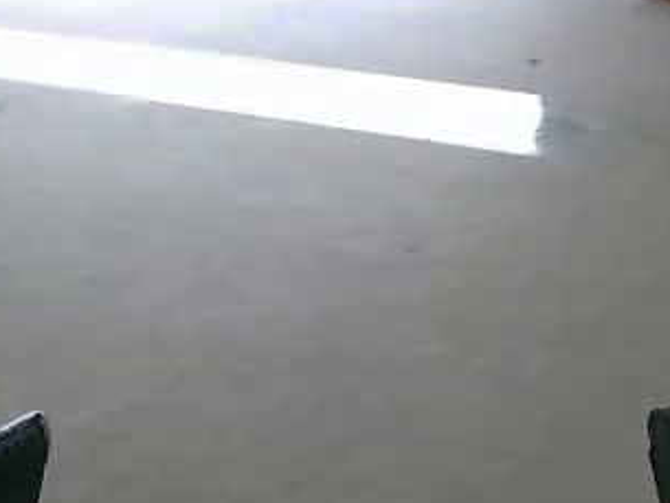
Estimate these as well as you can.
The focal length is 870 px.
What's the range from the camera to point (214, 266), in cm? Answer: about 24.5 centimeters
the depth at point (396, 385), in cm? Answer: about 19.8 centimeters
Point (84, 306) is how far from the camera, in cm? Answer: about 22.8 centimeters
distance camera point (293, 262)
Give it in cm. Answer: about 24.4 centimeters
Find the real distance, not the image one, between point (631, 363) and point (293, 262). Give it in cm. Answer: about 9.3 centimeters
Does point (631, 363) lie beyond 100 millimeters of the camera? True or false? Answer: true
